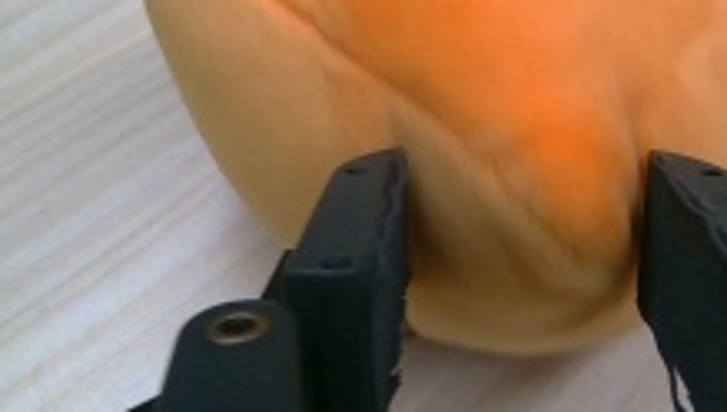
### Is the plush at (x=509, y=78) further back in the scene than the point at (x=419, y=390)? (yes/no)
No.

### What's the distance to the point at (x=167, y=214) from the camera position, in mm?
184 millimetres.

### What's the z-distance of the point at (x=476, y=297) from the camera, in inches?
4.3 inches.

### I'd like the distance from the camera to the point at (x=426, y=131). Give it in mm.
101 millimetres.

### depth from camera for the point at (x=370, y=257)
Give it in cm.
7.8 centimetres.

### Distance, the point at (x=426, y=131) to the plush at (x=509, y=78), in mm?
17 millimetres.

